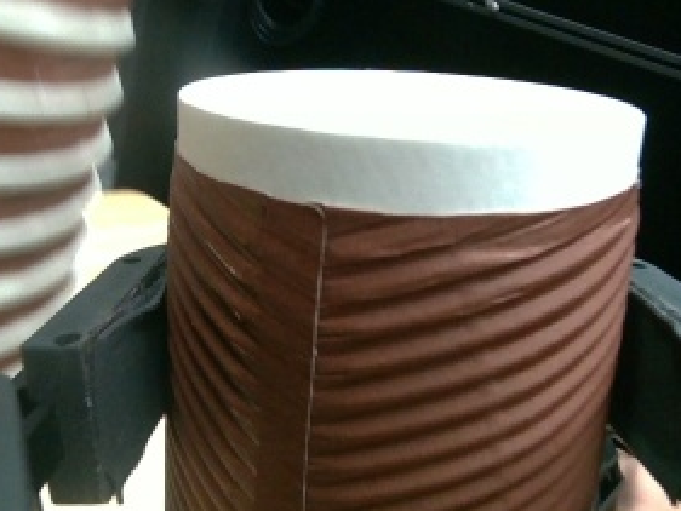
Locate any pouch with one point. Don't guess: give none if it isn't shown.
none
Where in the image can you see any cup? Don't guess: give none if it isn't shown.
(405, 308)
